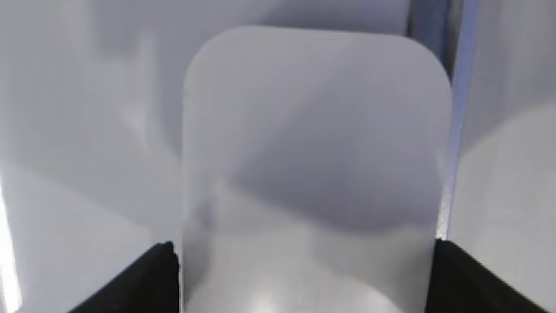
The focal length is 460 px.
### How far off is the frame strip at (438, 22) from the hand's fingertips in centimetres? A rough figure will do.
From the end effector fingertips to the frame strip at (438, 22) it is 8 centimetres.

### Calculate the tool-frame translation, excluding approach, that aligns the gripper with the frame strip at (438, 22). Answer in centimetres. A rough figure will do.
The sideways and vertical offset from the gripper's axis to the frame strip at (438, 22) is 4 centimetres to the right and 6 centimetres up.

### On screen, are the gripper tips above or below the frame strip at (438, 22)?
In the photo, the gripper tips are below the frame strip at (438, 22).

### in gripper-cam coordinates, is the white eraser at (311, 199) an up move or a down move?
The gripper, to aim squarely at the white eraser at (311, 199), must move in the image up.

